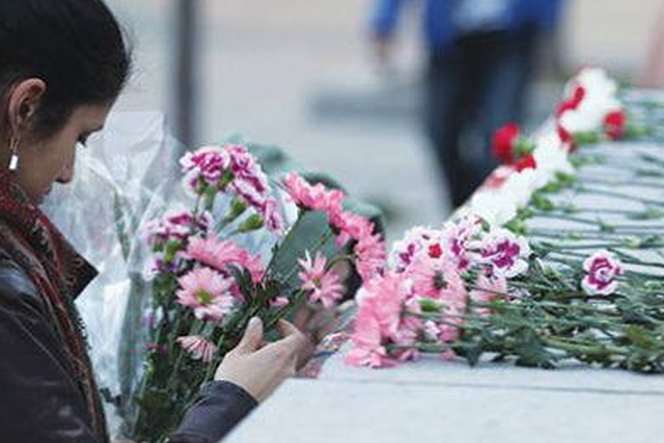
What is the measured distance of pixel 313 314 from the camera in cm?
497

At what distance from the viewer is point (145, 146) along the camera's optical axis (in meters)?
5.31

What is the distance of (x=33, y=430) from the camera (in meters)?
4.13

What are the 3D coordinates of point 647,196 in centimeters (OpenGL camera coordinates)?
(53, 4, -613)

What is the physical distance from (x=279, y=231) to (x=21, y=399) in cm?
101

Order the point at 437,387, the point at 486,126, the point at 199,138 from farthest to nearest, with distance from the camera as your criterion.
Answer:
1. the point at 199,138
2. the point at 486,126
3. the point at 437,387

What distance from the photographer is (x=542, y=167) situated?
6.19 metres

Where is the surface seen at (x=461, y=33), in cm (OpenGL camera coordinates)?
(47, 69, -1334)

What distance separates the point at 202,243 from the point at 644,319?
0.72 m

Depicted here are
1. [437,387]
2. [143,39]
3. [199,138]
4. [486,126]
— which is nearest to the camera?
[437,387]

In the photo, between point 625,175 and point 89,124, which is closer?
point 89,124

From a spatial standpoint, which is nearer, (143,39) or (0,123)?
(0,123)

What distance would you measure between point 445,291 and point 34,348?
0.54 m

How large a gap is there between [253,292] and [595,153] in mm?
1992

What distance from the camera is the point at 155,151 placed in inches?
209

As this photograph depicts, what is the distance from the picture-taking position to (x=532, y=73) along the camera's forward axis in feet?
45.4

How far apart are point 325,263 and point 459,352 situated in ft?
1.97

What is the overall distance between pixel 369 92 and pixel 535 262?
13.6 meters

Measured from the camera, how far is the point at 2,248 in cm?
430

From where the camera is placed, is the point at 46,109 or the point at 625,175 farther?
the point at 625,175

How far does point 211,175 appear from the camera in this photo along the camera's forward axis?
16.6 ft

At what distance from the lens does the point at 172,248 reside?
5055 mm

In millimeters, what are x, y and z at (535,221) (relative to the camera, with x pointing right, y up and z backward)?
(312, 0, -5619)
